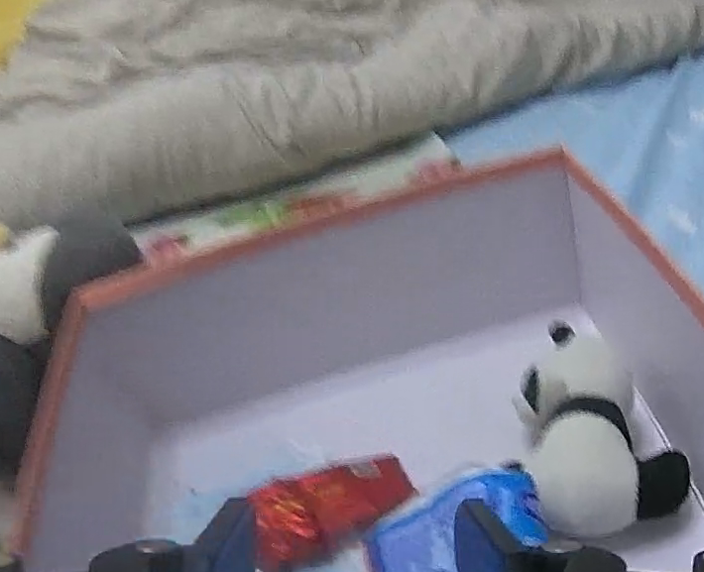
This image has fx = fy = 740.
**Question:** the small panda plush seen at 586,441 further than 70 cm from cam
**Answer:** no

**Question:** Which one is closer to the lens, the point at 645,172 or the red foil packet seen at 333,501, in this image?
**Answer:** the red foil packet seen at 333,501

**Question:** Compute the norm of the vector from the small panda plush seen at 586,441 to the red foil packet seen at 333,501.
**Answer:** 13.9 cm

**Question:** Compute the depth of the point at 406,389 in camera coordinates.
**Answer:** 46.2 cm

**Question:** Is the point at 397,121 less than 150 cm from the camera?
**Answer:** yes

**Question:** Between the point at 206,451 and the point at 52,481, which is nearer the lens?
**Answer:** the point at 52,481

